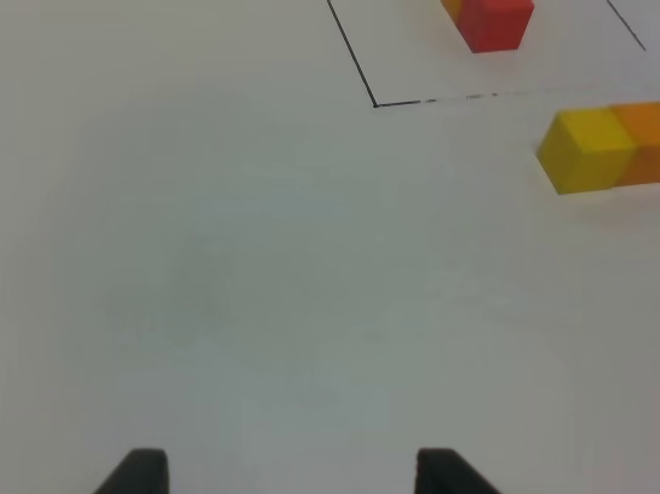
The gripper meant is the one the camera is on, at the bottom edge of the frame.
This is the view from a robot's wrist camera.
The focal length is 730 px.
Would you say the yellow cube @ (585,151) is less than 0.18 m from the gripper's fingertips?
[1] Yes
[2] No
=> [2] No
